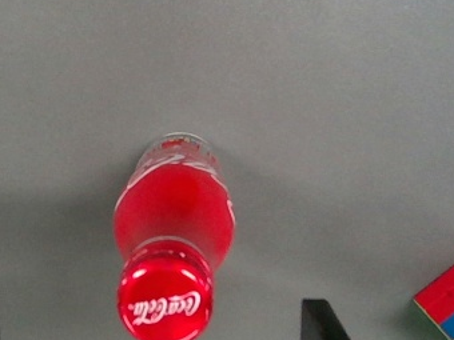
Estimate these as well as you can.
Q1. Are you pointing at the coke bottle closely enough that the miss is under 50 mm? Return JSON.
A1. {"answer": true}

Q2. How much should the hand move in the plane at right angles to the fingers to point right at the red cap? Answer in mm. Roughly is fine. Return JSON. Use signs: + is right and down.
A2. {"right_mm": 7, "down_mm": -15}

Q3. How far to go forward till I'm level with the coke bottle? Answer in mm. Roughly is fine. Return JSON.
A3. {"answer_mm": 19}

